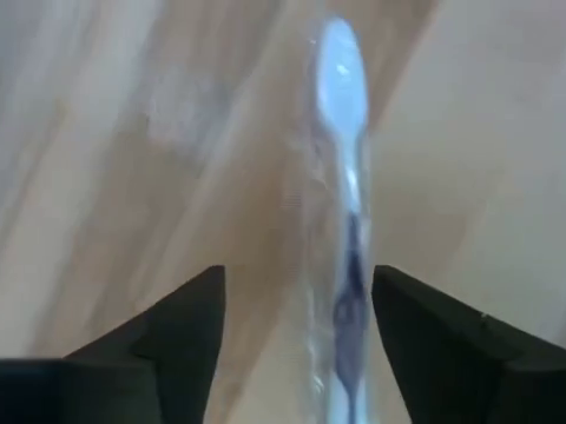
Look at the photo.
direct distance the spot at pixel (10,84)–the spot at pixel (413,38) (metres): 0.134
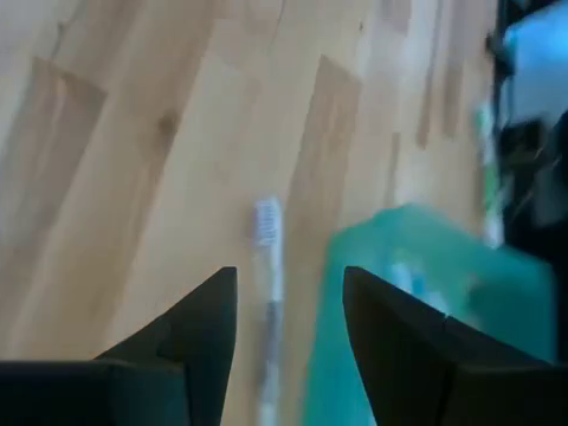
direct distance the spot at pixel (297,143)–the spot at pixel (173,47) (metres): 0.108
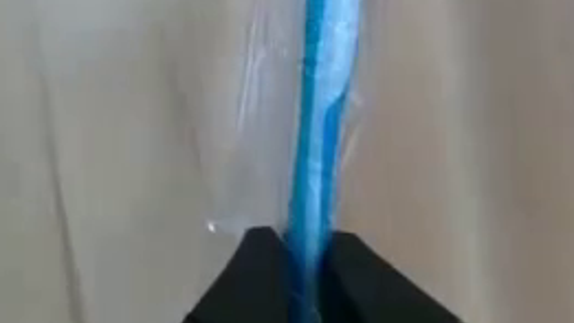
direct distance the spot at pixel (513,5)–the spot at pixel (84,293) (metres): 0.110
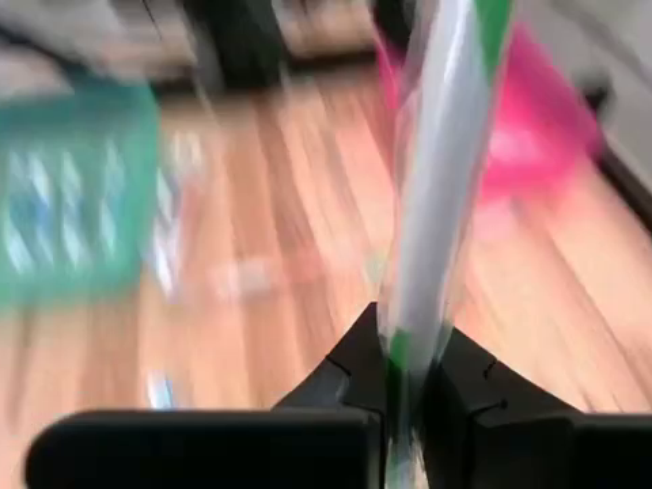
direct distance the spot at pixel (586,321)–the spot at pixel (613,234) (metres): 0.111
